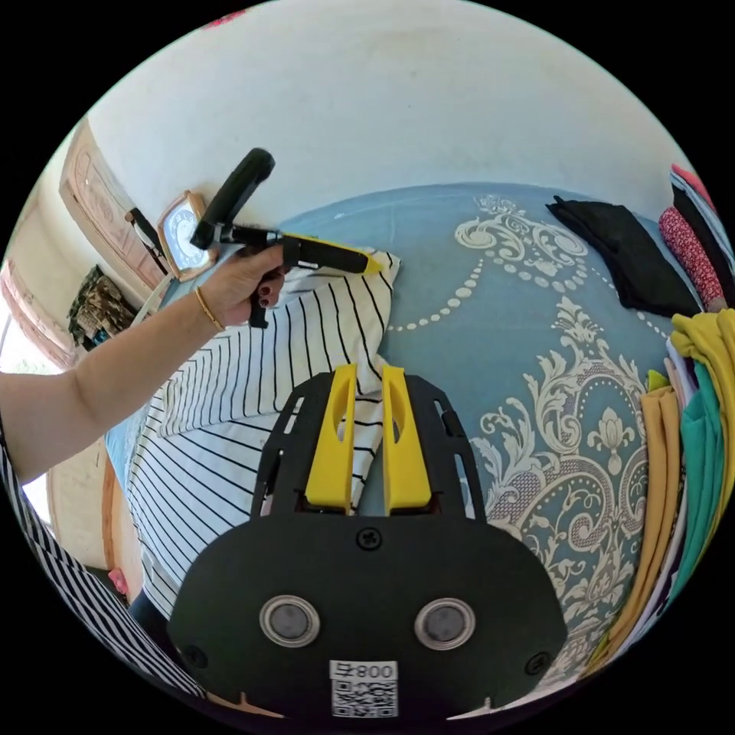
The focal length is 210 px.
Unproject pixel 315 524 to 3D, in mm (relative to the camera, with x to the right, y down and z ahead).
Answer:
(-14, 39, 47)

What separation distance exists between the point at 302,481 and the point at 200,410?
0.367 meters

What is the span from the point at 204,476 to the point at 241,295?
26.5 cm

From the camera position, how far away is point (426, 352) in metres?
0.238

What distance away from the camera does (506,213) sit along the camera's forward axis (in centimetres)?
33.4

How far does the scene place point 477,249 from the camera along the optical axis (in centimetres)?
30.0

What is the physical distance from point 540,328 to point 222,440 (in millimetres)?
450

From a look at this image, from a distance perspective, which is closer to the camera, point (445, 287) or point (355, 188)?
point (445, 287)

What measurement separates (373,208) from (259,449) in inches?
24.42

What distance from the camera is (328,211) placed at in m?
0.578

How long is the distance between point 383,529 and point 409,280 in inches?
12.61

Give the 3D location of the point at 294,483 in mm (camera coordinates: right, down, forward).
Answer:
(-25, 35, 61)

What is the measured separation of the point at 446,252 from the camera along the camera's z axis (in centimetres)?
31.5

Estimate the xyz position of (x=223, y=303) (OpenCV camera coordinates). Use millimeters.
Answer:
(-166, -79, 200)

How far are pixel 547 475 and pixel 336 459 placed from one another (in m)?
0.193

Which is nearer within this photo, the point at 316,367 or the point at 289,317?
the point at 316,367

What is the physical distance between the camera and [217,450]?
25.5cm

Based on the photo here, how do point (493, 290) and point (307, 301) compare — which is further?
point (307, 301)

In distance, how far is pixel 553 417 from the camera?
15.9 cm

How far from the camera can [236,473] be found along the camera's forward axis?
0.227m

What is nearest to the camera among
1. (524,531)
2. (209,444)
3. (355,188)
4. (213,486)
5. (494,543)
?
(494,543)

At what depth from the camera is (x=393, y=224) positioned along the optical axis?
0.409m

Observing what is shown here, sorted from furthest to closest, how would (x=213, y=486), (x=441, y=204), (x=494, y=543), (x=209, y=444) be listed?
(x=441, y=204) → (x=209, y=444) → (x=213, y=486) → (x=494, y=543)
